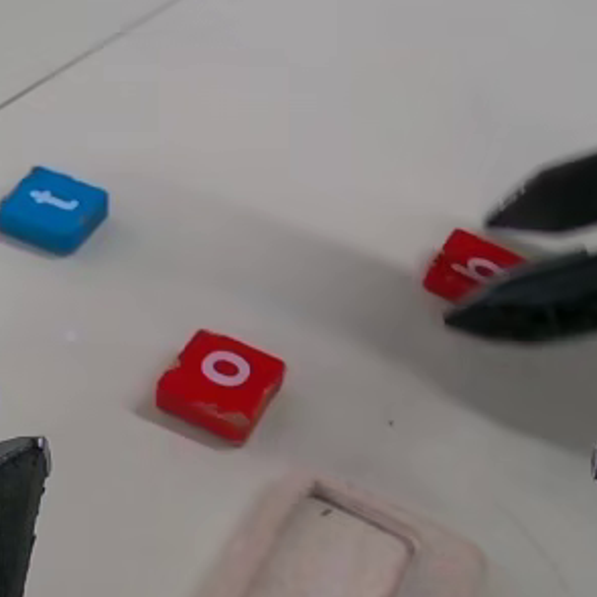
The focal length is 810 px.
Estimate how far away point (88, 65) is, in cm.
36.7
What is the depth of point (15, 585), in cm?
9.1
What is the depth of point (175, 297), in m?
0.27
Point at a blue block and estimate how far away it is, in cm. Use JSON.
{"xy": [53, 212], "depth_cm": 28.1}
